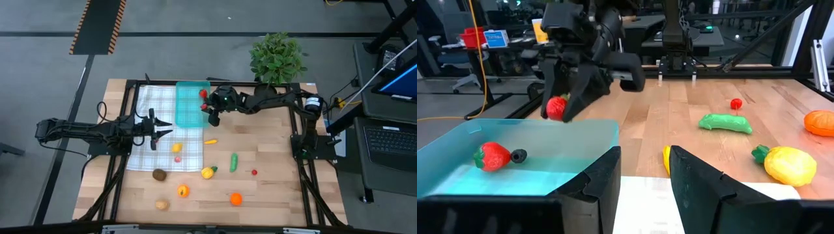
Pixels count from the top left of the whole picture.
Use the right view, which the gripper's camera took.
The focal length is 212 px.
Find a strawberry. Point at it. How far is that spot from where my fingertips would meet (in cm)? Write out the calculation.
Where the fingertips would meet: pixel (646, 156), depth ≈ 11.0 cm
Strawberry: pixel (555, 108), depth ≈ 26.4 cm
Forward = object depth − fingertip depth = 26.4 − 11.0 = 15.4 cm
Right of the fingertips ≈ -10.0 cm
Down from the fingertips ≈ -3.3 cm
Distance = √(forward² + right² + down²) = √(15.4² + (-10.0)² + (-3.3)²) = 18.7 cm
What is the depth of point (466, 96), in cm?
328.9
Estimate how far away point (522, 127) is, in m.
0.343
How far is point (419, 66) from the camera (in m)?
3.909
